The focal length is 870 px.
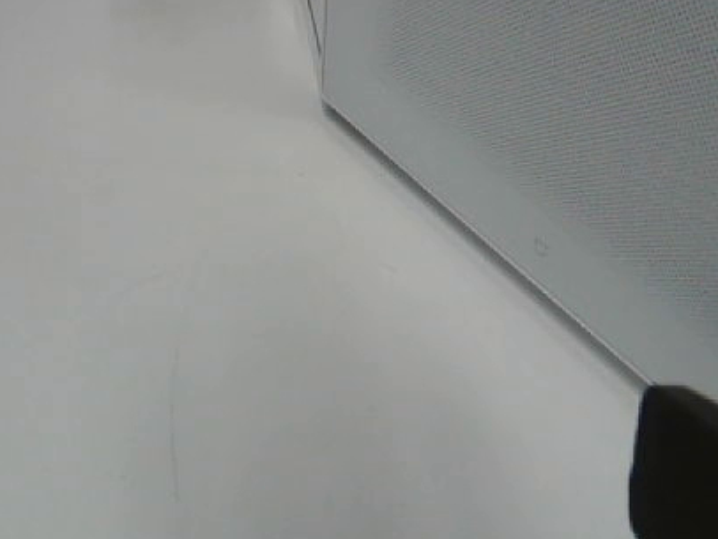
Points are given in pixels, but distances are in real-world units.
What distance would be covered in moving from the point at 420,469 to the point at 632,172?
6.10 inches

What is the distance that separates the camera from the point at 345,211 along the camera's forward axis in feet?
1.615

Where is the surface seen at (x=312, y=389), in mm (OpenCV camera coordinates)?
(-22, 57, 414)

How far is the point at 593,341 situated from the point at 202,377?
0.191m

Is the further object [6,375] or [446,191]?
[446,191]

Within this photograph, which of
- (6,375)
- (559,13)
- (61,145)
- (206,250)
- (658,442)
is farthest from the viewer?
(61,145)

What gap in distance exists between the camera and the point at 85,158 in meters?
0.514

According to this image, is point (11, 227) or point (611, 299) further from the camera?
point (11, 227)

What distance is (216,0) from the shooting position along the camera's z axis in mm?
631

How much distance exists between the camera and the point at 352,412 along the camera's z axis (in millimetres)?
408

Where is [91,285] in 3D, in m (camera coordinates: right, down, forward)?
(-0.140, 0.009, 0.448)

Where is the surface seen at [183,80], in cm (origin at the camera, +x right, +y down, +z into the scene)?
(-11.7, -12.6, 56.8)

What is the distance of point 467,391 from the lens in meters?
0.419

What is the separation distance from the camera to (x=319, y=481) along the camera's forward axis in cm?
38.5

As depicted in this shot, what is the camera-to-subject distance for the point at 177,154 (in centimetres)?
51.9

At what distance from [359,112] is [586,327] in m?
0.186

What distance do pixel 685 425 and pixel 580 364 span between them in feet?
1.076

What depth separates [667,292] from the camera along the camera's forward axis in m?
0.391

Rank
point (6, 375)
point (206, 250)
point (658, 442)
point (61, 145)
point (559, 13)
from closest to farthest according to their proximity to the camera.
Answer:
point (658, 442)
point (559, 13)
point (6, 375)
point (206, 250)
point (61, 145)

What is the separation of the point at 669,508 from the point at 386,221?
0.376m

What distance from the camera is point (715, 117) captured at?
0.329 metres

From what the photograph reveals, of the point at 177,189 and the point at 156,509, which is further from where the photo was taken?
the point at 177,189

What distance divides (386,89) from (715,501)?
414mm
